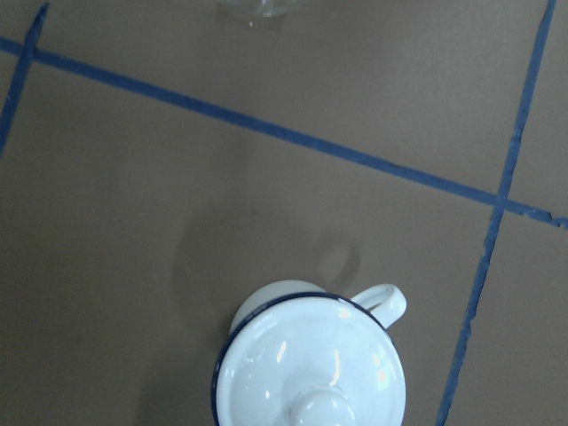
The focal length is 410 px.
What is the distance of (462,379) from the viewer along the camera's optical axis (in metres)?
0.34

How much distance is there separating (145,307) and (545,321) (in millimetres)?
331

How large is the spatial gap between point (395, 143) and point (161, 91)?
0.19m

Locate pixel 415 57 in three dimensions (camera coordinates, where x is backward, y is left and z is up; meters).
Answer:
(-0.341, -0.109, 0.131)

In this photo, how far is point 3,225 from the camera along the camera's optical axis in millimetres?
311

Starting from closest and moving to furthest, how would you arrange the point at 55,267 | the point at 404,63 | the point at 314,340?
the point at 314,340
the point at 55,267
the point at 404,63

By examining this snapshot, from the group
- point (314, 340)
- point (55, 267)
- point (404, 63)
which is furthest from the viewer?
point (404, 63)

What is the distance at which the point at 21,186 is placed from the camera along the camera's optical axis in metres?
0.31

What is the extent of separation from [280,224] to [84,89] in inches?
7.28

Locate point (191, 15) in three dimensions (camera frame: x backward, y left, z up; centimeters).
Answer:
(-32.7, 7.4, 15.9)

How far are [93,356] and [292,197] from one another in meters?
0.20

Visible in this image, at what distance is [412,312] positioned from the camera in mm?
340

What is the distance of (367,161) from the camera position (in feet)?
1.10

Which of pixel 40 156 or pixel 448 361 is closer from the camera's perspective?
pixel 40 156

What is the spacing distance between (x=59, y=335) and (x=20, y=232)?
3.27 inches

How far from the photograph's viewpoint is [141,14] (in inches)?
12.74

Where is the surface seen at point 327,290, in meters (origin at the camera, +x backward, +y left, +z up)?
(-0.334, -0.035, -0.061)

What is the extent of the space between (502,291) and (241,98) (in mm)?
269

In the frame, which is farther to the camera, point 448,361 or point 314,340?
point 448,361

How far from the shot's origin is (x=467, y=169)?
0.34 metres

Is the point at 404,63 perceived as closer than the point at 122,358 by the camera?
No

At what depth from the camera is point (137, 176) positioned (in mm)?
322

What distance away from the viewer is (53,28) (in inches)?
12.52
